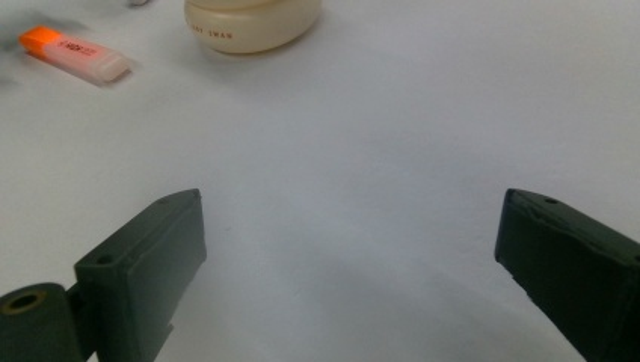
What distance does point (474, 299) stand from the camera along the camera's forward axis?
117 mm

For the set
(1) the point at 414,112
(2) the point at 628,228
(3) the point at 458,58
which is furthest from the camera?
(3) the point at 458,58

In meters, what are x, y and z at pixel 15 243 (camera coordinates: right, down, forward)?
(-0.147, 0.030, 0.158)

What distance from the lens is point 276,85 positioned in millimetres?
207

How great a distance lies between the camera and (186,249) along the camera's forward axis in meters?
0.084

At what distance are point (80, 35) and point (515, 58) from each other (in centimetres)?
34.4

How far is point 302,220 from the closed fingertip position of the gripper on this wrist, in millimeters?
38

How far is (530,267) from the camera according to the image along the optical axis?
8.1 centimetres

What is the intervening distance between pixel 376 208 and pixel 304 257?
3.8 centimetres

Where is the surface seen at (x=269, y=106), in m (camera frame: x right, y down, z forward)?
(-0.029, -0.045, 0.195)

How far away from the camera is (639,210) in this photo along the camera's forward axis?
0.129 meters

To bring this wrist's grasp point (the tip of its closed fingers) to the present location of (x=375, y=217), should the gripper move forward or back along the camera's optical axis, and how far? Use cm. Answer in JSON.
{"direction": "forward", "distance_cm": 3.0}

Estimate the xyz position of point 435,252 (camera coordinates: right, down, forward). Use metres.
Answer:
(0.046, 0.028, 0.129)

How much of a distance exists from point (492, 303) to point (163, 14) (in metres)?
0.328

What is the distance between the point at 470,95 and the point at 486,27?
0.237 feet

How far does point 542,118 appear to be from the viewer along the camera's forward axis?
16.4cm

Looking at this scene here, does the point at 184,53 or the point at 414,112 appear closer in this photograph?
the point at 414,112

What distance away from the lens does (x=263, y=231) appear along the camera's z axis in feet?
0.474

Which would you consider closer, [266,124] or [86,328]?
[86,328]

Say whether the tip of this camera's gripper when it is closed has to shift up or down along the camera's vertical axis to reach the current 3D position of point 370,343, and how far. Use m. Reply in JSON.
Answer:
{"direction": "down", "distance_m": 0.048}

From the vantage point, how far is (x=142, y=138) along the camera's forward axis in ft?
0.632

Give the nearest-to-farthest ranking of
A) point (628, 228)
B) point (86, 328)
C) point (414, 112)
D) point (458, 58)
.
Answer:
point (86, 328)
point (628, 228)
point (414, 112)
point (458, 58)

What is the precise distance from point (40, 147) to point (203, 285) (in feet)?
0.507

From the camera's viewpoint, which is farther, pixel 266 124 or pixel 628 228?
pixel 266 124

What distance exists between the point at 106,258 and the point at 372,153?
12.5 cm

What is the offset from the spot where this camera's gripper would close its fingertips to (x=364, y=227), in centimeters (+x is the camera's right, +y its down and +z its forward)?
(1.1, 1.1, 2.8)

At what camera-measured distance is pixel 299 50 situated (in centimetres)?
22.8
